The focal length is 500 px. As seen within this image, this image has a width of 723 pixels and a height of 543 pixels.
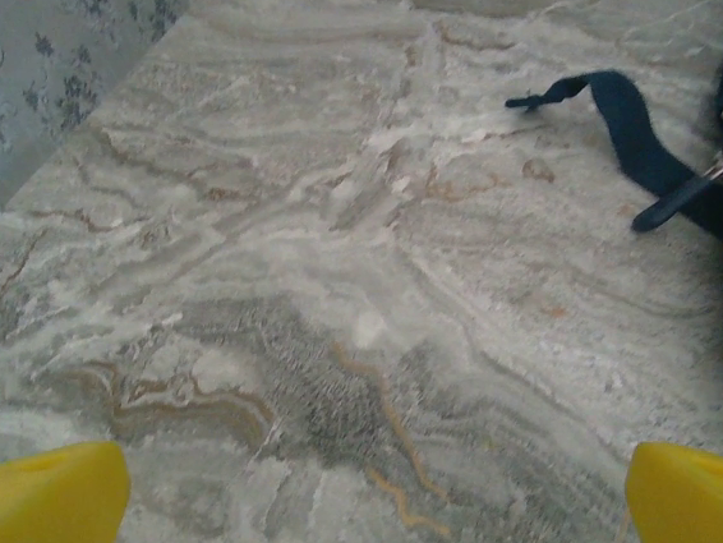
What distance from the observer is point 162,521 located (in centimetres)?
14.0

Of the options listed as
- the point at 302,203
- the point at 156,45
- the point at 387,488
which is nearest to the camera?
the point at 387,488

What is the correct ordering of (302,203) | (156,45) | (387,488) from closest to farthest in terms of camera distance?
(387,488), (302,203), (156,45)

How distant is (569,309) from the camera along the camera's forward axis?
0.179 m

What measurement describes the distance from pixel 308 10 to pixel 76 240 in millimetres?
219

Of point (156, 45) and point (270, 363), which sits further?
point (156, 45)

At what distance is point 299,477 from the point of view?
0.479ft

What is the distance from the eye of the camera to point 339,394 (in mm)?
162

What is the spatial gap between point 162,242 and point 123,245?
0.016m

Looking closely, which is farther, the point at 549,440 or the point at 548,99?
the point at 548,99

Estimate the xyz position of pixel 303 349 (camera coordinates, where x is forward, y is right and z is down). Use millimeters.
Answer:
(173, -20, 27)

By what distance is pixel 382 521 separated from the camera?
5.43 inches

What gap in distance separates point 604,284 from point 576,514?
0.085m

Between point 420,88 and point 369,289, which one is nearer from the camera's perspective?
point 369,289

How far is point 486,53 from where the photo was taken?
290 mm

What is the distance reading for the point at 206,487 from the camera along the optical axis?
0.145m

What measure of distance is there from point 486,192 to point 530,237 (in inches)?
1.18

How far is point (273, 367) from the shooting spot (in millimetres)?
169

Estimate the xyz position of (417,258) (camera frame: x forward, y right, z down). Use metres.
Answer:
(0.195, 0.022, -0.005)

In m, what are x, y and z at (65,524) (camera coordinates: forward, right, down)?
(0.077, -0.046, 0.040)

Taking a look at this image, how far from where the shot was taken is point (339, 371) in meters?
0.167

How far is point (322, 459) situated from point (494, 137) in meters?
0.170

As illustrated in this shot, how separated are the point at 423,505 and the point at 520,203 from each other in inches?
5.10
